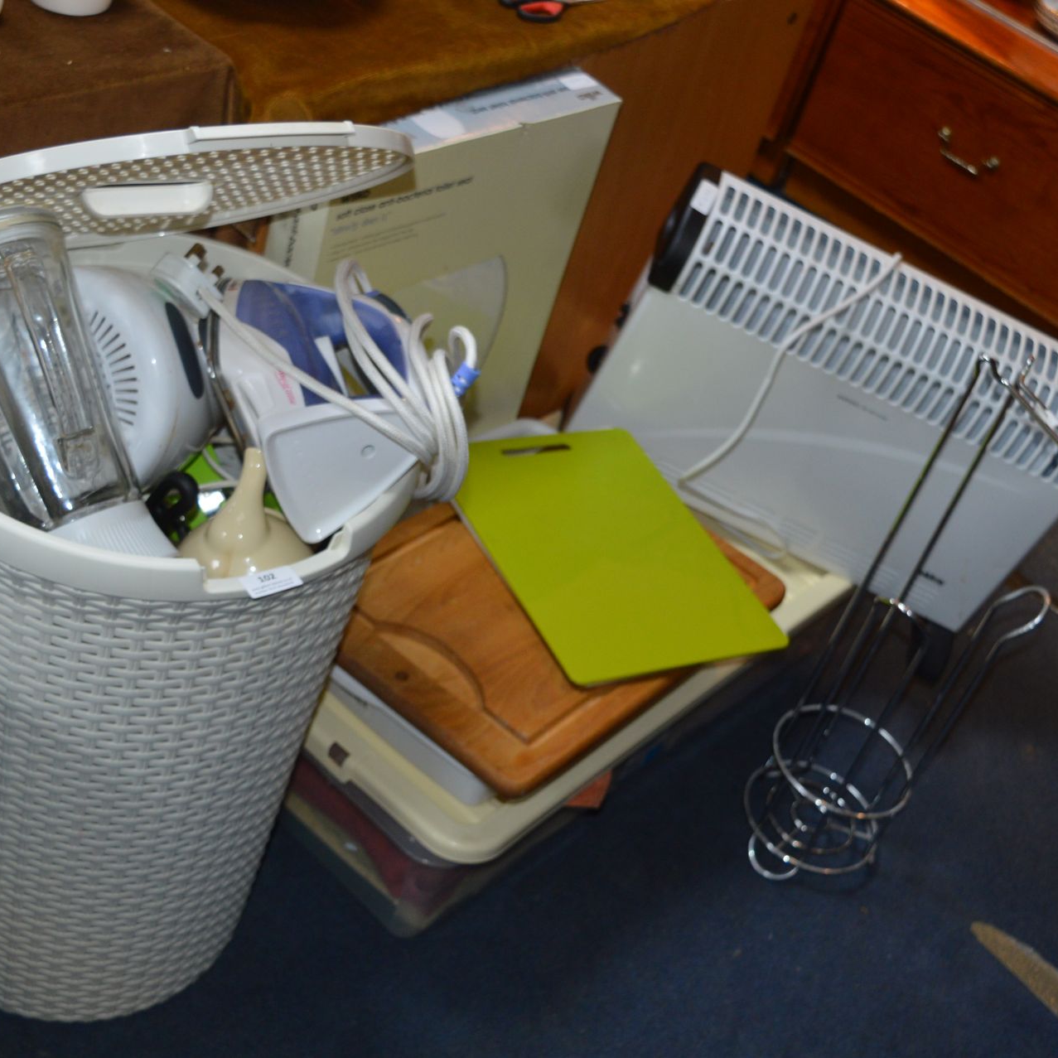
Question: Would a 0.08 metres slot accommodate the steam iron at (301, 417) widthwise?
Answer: no

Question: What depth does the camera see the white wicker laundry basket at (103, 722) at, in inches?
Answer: 57.5 inches

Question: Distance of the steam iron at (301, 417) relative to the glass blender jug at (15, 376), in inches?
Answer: 7.9 inches

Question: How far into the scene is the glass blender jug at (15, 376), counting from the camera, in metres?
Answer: 1.443 metres

